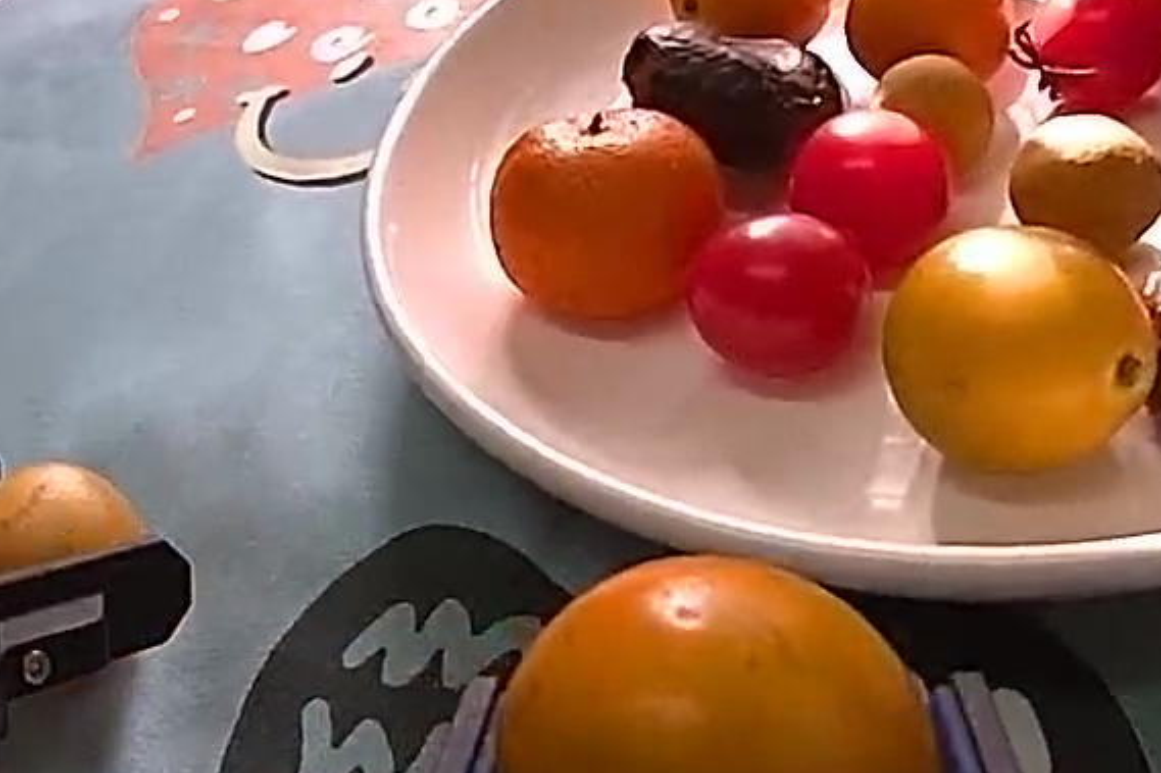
Prompt: How wide does the yellow fruit at column 1017, row 339 measure? I need it in inches. Tell me briefly.
Response: Best guess: 1.5 in.

Prompt: Give me the range from the camera to the yellow fruit at column 1017, row 339. I need it in inches. Tell me briefly.
Response: Around 6.8 in.

